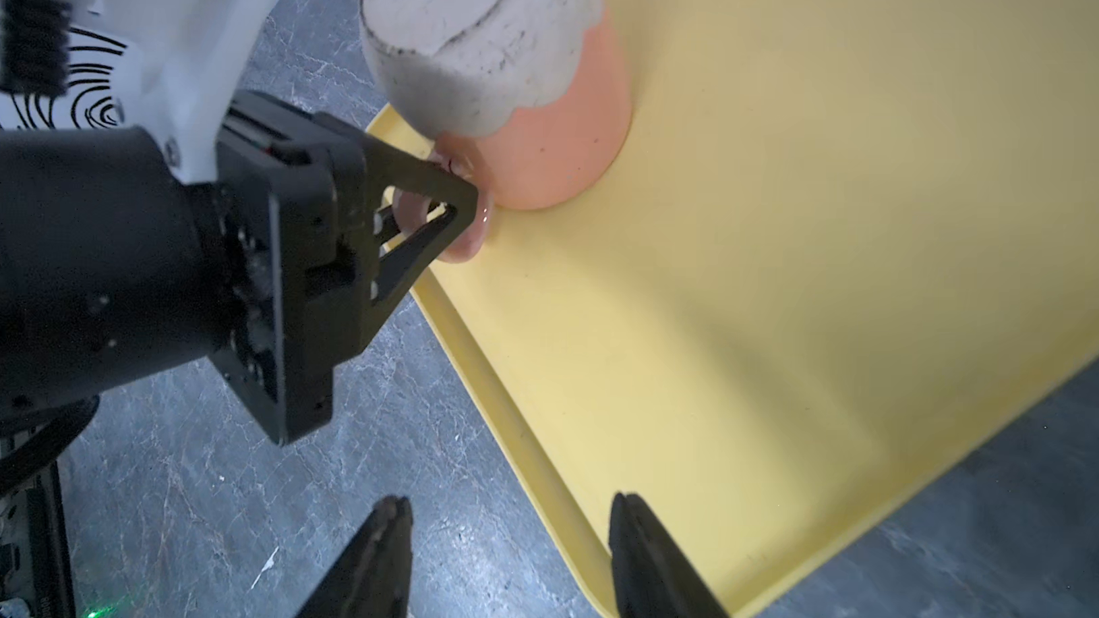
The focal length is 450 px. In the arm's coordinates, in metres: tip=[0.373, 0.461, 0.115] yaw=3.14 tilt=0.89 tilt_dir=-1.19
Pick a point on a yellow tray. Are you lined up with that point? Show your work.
Yellow tray: at (868, 237)
Where the gripper would land if lowered vertically: (608, 474)
Offset right in the picture: about 0.100 m
Offset up in the picture: about 0.074 m
Picture right, in the arm's axes = (cos(yaw), sin(yaw)) = (cos(3.14), sin(3.14)) = (-1.000, 0.002)
Picture up, in the arm's axes = (-sin(yaw), cos(yaw)) = (-0.002, -1.000)
Move = offset right * picture right + offset up * picture up = 0.100 * (-1.000, 0.002) + 0.074 * (-0.002, -1.000) = (-0.100, -0.074) m
Goal = tip + move = (0.373, 0.461) + (-0.100, -0.074) = (0.273, 0.387) m
Length of the move = sqrt((-0.100)^2 + (-0.074)^2) = 0.124 m
Lined up (within 0.02 m)? 0.124 >= 0.02, so no
